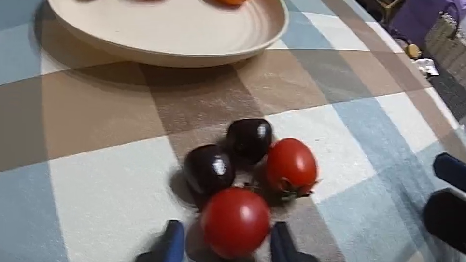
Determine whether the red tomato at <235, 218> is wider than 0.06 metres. no
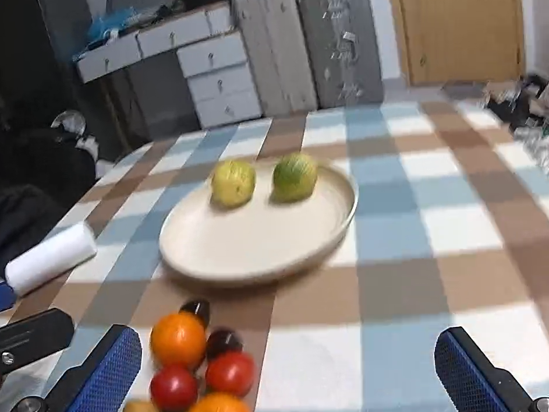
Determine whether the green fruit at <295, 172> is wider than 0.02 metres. yes
